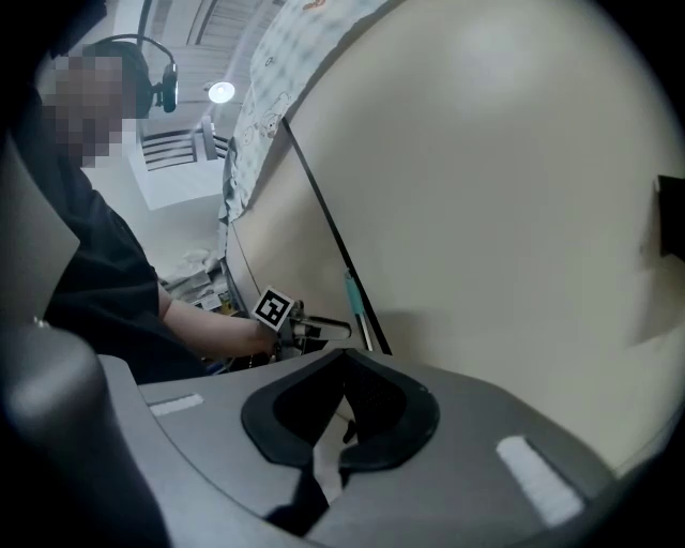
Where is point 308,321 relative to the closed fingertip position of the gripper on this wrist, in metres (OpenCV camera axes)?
(-0.063, 0.043, 0.195)

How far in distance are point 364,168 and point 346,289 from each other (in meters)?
0.259

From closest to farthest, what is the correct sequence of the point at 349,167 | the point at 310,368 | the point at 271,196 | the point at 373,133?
the point at 310,368 < the point at 373,133 < the point at 349,167 < the point at 271,196

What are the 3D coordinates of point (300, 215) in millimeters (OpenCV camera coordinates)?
(-118, -148, 404)

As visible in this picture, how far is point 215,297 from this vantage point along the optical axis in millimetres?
2224

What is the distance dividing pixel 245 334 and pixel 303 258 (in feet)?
0.850

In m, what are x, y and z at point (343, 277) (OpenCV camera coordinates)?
(-0.004, 0.013, 0.375)

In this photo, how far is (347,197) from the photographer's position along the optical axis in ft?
0.902

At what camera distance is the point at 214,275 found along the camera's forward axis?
2292 mm

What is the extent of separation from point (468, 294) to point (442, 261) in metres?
0.060

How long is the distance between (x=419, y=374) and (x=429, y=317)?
210 millimetres

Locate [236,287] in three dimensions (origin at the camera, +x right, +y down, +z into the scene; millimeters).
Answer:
(-1211, 171, 1598)

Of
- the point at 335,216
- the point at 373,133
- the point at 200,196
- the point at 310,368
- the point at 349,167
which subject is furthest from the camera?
the point at 200,196

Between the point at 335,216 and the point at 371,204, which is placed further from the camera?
the point at 335,216

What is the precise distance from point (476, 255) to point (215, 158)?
9.878ft

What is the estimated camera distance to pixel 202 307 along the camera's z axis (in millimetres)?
2039

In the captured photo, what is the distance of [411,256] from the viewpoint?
0.235 m

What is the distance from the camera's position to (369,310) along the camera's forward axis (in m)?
0.350

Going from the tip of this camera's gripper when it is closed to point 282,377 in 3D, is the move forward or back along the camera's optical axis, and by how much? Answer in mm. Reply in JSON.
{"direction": "back", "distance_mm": 38}

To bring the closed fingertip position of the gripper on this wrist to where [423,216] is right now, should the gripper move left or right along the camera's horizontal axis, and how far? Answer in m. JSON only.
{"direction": "right", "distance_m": 0.113}

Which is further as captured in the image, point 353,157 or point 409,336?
point 409,336

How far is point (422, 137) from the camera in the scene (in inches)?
6.13

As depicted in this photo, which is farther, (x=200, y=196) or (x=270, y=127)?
(x=200, y=196)

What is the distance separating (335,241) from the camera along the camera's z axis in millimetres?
344

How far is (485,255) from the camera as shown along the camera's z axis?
16.2cm

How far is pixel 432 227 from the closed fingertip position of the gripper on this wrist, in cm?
19.0

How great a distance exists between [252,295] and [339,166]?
1.238 meters
